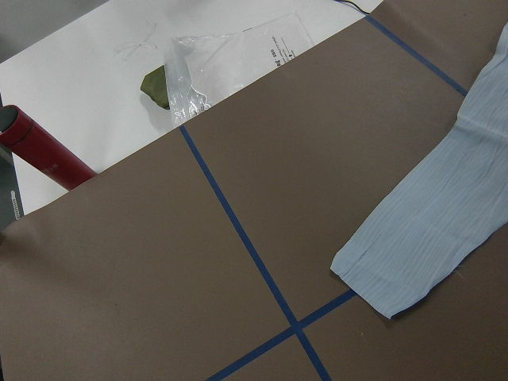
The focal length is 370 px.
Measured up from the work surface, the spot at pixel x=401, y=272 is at 0.000 meters.
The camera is 0.493 meters above the work surface.
